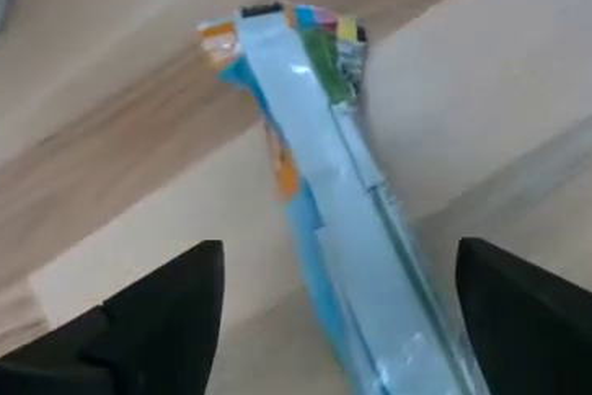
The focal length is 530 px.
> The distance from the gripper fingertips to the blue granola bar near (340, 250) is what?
1.9cm
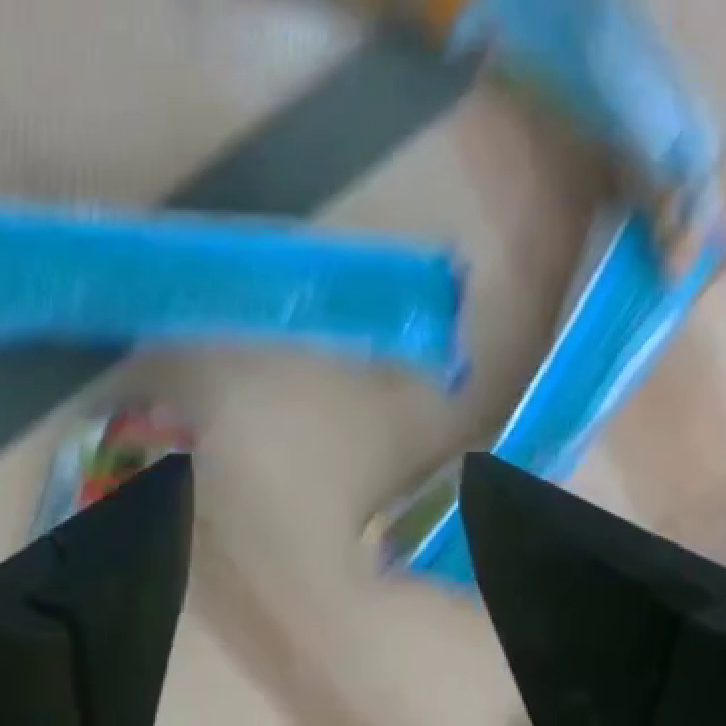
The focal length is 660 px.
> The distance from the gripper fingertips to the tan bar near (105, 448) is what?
7.0cm
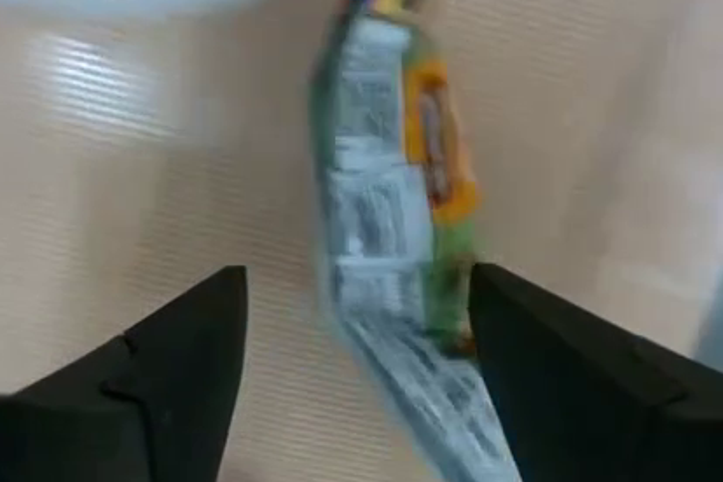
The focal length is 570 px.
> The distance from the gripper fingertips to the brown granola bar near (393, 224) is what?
1.5cm
